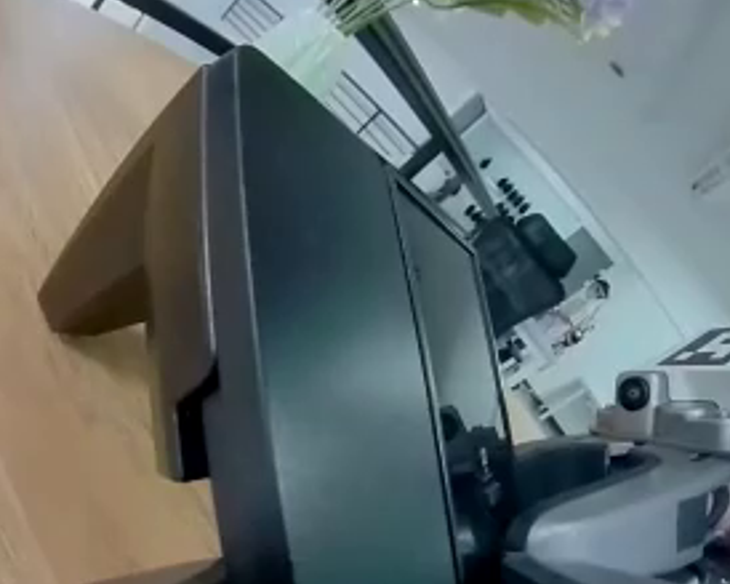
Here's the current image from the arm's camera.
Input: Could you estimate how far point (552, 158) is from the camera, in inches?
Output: 192.2 inches
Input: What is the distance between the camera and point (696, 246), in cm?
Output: 418.2 centimetres
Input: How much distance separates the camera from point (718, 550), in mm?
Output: 116 millimetres
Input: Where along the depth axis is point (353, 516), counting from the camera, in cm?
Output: 7.3 centimetres
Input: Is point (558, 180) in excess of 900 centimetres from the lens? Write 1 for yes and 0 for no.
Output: 0
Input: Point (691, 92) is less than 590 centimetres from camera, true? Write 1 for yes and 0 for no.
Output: 1
